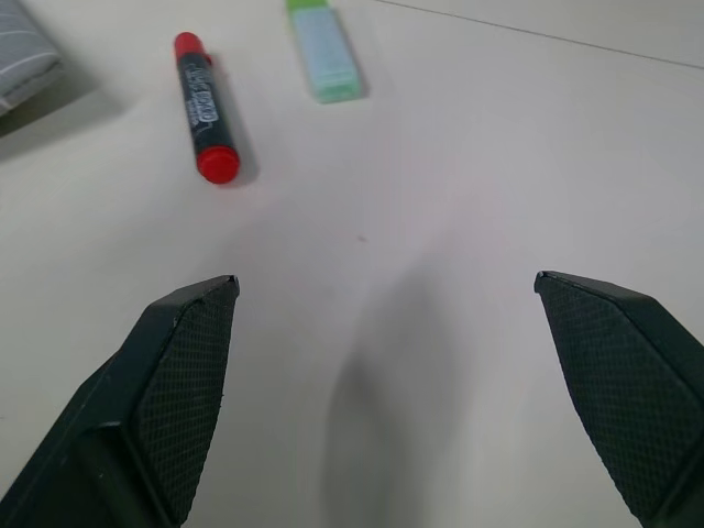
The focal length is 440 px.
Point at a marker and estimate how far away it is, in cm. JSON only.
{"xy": [216, 153], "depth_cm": 17.8}
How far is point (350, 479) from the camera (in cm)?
12.4
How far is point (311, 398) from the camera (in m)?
0.137
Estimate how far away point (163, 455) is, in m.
0.062
